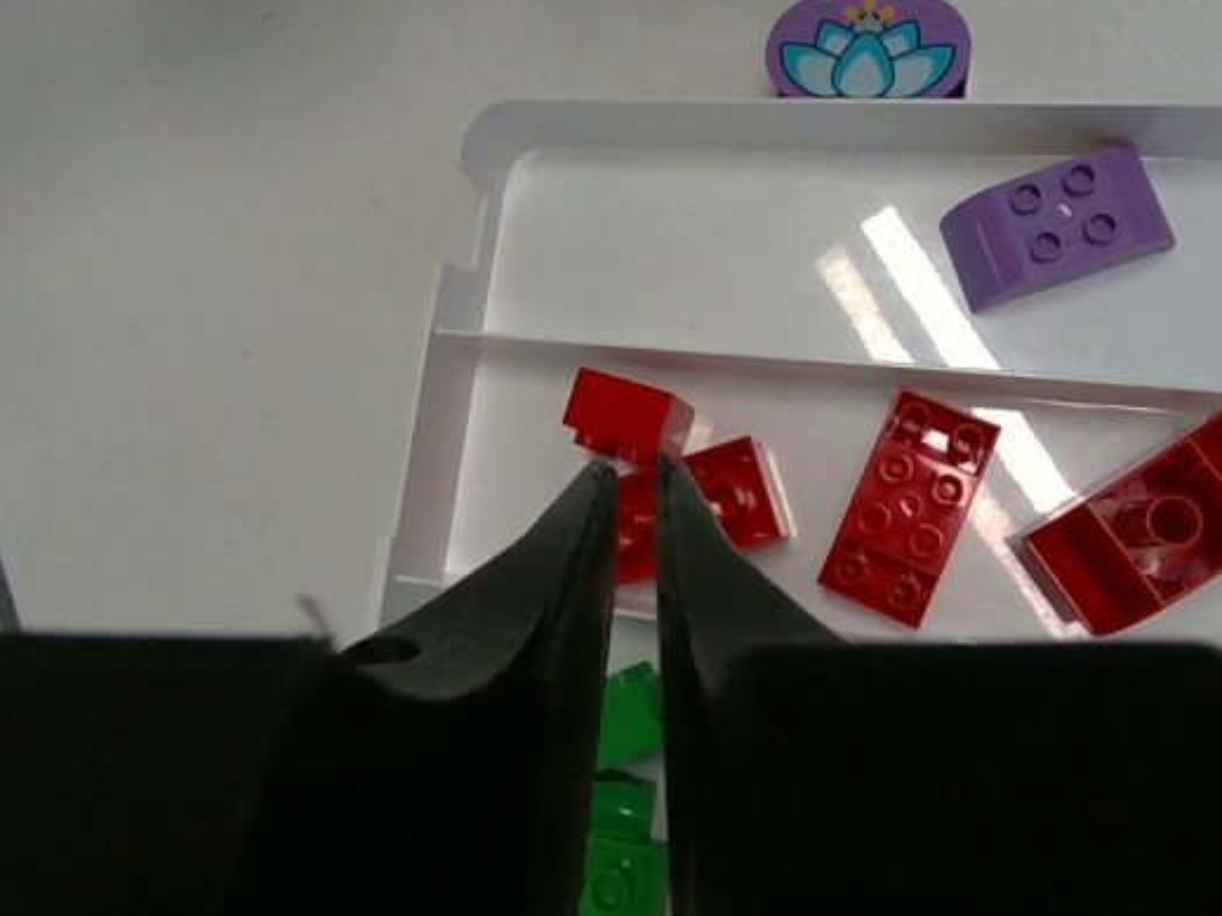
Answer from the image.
How wide is the lilac brick at (1058,227) where the fingers would close on it? Reply in plain English. -> Looks like 35 mm.
Tell me the distance from the viewpoint to the small red brick at (625,417). Reply in plain English. -> It's 280 mm away.
